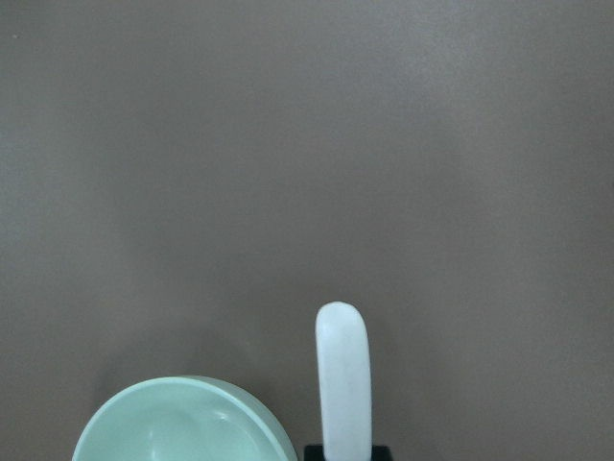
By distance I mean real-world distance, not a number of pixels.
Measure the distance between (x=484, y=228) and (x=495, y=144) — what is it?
0.049 metres

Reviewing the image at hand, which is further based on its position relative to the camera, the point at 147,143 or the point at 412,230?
the point at 147,143

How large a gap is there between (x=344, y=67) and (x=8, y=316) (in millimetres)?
302

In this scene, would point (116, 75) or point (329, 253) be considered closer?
point (329, 253)

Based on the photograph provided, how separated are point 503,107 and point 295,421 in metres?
0.224

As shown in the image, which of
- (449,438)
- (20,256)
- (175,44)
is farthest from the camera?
(20,256)

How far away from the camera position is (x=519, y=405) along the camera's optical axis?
24.3 cm

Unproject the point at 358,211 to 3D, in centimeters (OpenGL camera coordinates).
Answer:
(3.1, 1.1, -27.1)

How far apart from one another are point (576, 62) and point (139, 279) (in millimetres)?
300

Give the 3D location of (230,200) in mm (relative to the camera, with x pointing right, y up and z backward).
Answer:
(-51, 19, -292)

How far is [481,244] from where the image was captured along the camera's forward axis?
25.3cm

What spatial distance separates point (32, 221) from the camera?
33.0 cm

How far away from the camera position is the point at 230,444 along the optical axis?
274mm

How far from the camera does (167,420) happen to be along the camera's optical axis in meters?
0.273

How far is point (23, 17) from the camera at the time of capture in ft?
1.130

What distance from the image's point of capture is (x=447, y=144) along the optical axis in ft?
0.857

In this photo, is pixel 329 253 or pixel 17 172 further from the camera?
pixel 17 172

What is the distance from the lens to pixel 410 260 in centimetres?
26.2

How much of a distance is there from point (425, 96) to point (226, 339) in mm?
195

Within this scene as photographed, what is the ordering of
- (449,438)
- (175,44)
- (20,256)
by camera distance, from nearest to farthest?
(449,438) < (175,44) < (20,256)

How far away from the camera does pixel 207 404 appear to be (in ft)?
0.880

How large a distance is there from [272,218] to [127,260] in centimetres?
11.0

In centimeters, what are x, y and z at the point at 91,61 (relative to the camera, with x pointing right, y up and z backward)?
(-16.0, 12.3, -32.6)
